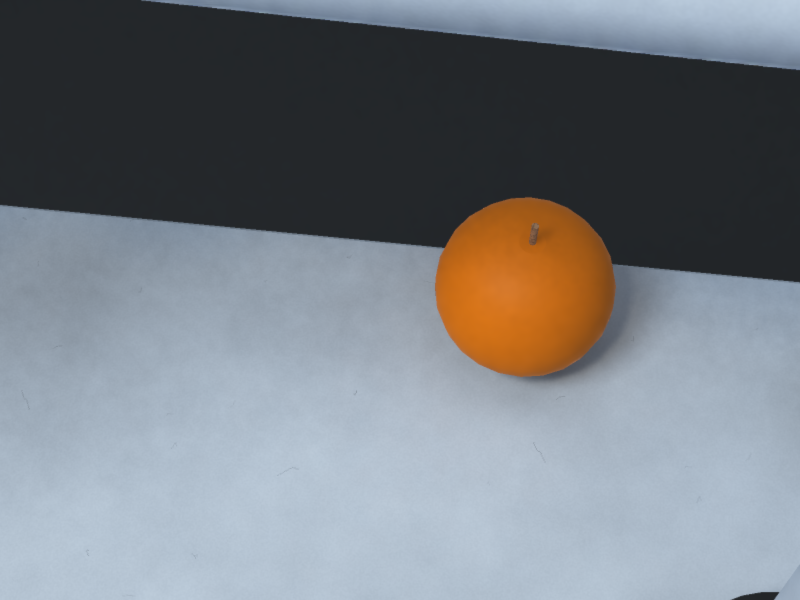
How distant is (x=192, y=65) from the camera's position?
1635 millimetres

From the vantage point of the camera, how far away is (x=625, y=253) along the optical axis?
1515 millimetres

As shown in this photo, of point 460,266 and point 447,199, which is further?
point 447,199

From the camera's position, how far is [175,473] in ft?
1.691

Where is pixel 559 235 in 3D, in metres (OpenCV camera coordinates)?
(0.055, -0.022, 0.499)

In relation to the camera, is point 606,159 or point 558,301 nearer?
point 558,301

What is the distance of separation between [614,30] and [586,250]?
1.001 feet

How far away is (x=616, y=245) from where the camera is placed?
4.985 feet

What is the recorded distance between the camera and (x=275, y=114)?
1602 mm

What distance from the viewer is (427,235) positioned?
1522 mm

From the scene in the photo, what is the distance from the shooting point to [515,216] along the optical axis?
504mm

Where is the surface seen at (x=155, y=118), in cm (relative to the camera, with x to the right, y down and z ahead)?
(-27.1, -20.1, 159.6)

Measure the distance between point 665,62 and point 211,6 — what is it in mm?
1467

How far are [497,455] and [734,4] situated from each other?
0.349m

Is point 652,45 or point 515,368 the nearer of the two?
point 652,45

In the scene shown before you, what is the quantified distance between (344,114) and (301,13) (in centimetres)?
139.0

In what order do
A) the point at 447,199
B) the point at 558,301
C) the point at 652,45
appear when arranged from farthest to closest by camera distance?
the point at 447,199 > the point at 558,301 > the point at 652,45

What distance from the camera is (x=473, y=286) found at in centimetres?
49.7

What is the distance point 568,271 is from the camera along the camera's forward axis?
0.494 meters

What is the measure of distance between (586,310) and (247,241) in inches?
5.69

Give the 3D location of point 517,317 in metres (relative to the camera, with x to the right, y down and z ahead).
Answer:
(0.040, 0.006, 0.492)

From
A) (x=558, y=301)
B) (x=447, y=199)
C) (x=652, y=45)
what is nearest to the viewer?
(x=652, y=45)

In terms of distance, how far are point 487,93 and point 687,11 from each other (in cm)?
144.7
